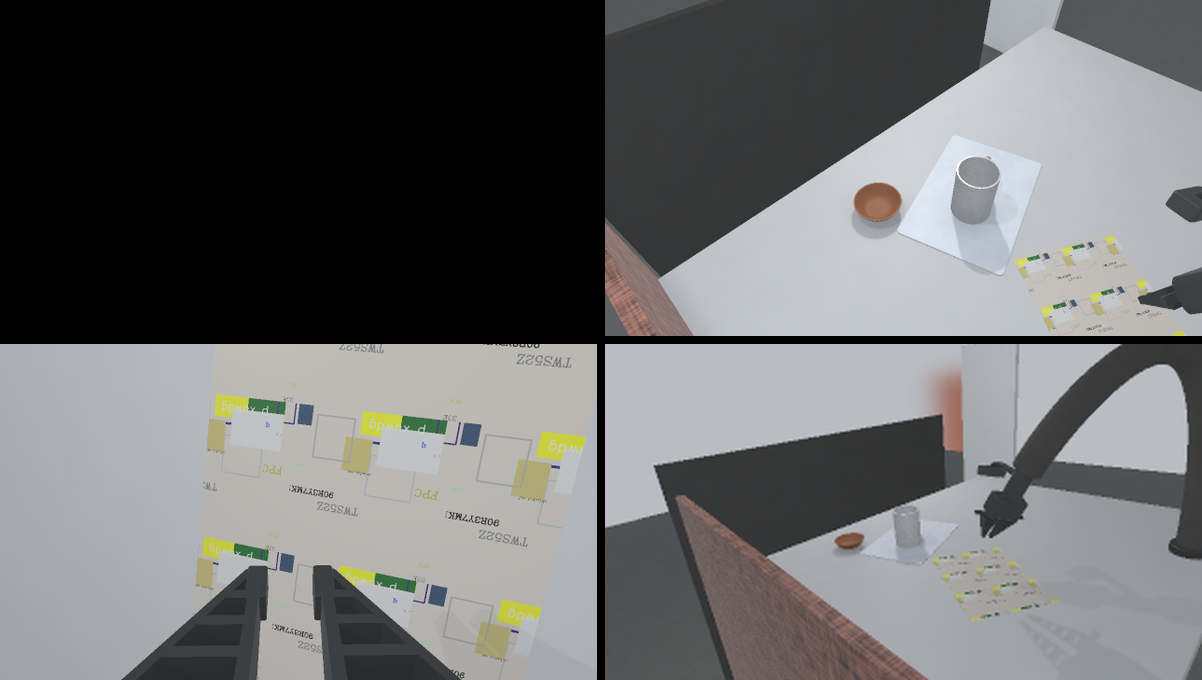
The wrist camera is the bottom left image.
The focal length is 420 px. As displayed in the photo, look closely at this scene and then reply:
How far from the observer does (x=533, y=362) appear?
21.3cm

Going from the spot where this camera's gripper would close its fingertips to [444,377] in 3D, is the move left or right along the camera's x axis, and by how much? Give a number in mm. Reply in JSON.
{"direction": "right", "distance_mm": 81}

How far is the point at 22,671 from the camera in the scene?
1.152 feet

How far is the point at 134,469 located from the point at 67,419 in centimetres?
6.4

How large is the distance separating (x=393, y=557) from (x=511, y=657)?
0.09m

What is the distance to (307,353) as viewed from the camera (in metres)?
0.24

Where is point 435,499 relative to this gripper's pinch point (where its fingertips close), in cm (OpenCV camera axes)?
(8.0, -2.9, 9.8)

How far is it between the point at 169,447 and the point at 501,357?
0.20 metres

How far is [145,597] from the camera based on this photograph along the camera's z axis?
11.97 inches

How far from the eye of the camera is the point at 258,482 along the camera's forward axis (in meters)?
0.27

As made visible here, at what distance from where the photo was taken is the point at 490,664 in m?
0.24

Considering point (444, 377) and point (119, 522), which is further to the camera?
point (119, 522)

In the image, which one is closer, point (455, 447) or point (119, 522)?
point (455, 447)

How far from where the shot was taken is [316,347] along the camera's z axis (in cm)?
24.2

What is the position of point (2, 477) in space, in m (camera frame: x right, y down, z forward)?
(-0.228, -0.026, 0.324)

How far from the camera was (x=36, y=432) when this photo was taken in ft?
1.01

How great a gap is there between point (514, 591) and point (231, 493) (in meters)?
0.18

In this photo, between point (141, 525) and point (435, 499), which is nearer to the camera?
point (435, 499)

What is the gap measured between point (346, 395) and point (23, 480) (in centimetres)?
25.1

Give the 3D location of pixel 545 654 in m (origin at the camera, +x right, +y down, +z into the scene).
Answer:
(0.137, 0.079, 0.234)

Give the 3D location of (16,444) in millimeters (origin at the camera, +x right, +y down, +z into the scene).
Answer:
(-211, -51, 315)

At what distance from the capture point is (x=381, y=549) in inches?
9.84

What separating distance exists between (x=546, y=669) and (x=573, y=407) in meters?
0.14

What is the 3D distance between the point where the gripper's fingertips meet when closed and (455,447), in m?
0.14
